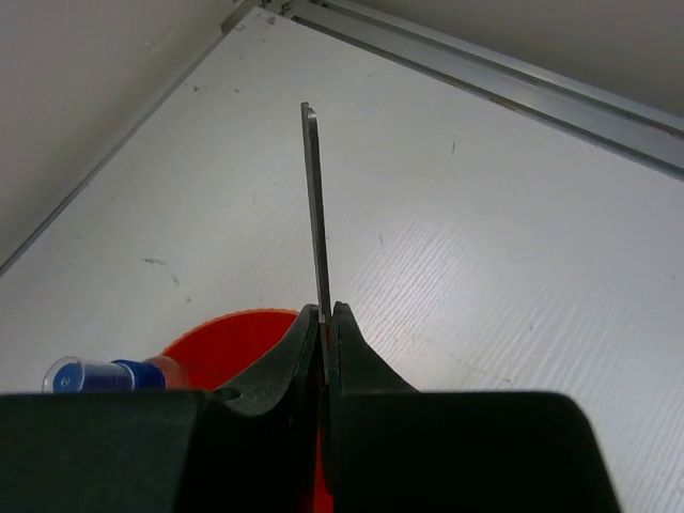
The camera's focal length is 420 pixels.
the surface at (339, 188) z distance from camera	33.3 cm.
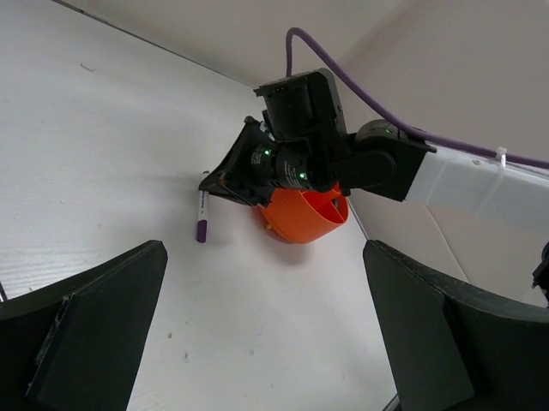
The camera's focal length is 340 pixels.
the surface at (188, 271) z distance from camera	39.5 cm.
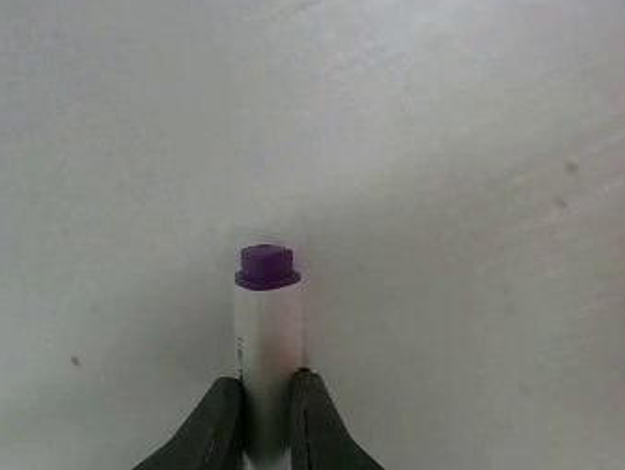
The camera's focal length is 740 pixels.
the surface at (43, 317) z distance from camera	15.6 cm.
